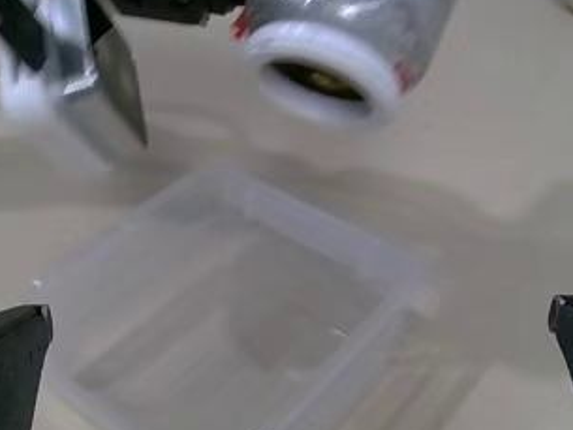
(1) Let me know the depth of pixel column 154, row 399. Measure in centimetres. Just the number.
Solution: 25.3
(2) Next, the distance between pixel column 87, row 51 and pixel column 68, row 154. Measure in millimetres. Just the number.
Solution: 30
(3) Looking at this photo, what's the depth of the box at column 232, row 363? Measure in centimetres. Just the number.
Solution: 26.7
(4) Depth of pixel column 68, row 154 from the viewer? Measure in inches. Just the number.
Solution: 8.1
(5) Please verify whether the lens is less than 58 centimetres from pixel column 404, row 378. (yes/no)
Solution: yes
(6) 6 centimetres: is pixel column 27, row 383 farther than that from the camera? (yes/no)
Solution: yes
